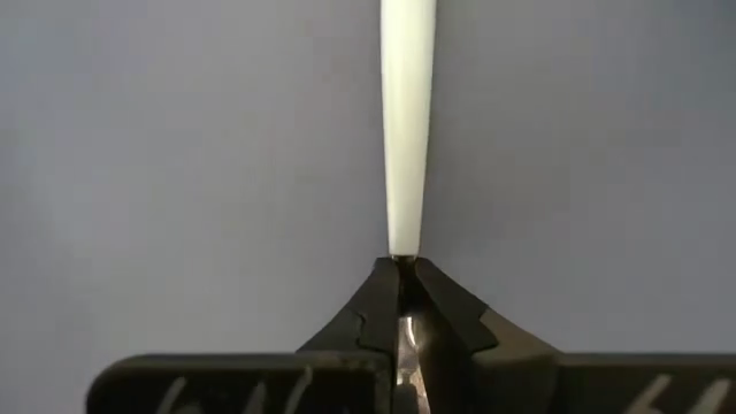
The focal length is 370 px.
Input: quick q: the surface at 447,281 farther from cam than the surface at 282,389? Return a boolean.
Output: true
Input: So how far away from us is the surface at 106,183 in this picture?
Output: I'd say 11.0 centimeters.
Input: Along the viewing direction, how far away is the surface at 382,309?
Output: Estimated at 7.3 centimeters.
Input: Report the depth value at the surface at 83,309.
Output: Somewhere near 11.2 centimeters.
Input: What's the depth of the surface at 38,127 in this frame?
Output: Its depth is about 10.8 centimeters.
